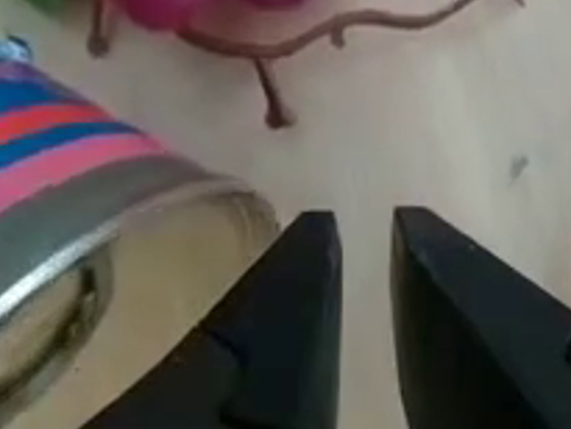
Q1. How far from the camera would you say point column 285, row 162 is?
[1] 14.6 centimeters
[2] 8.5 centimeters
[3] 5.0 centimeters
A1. 1

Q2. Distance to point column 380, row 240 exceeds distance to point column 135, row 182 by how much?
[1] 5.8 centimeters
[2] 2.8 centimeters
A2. 1

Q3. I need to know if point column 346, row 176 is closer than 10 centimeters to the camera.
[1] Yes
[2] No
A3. 2

